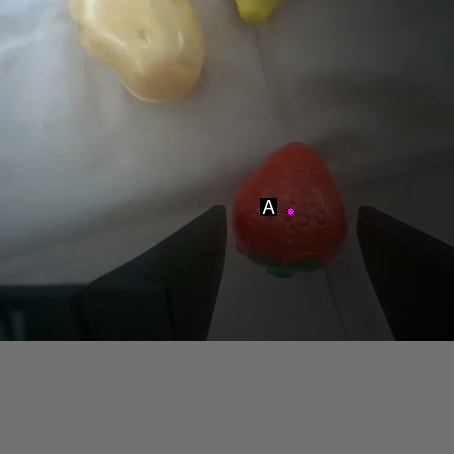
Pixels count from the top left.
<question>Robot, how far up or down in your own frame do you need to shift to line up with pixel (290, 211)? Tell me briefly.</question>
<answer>0.2 in up in the wrist view.</answer>
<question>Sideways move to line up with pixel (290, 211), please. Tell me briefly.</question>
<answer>0.1 in left or so.</answer>
